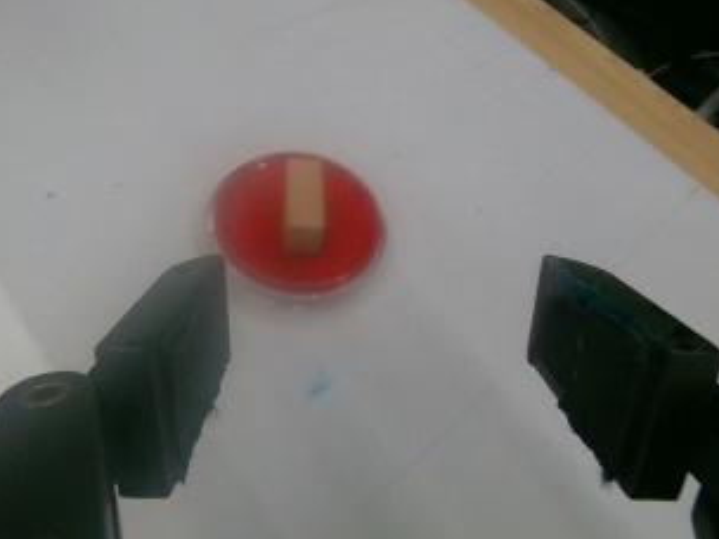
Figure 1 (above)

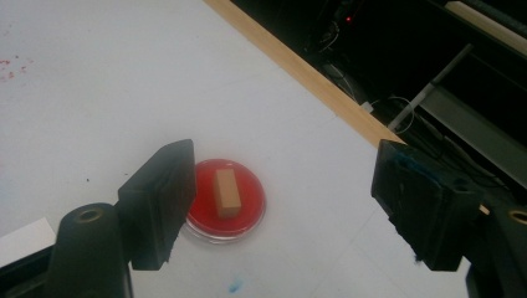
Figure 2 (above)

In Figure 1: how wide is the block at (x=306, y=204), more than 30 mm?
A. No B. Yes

A.

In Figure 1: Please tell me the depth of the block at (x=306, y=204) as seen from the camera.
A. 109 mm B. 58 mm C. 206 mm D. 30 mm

C.

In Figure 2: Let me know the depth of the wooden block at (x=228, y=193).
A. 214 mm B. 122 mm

A.

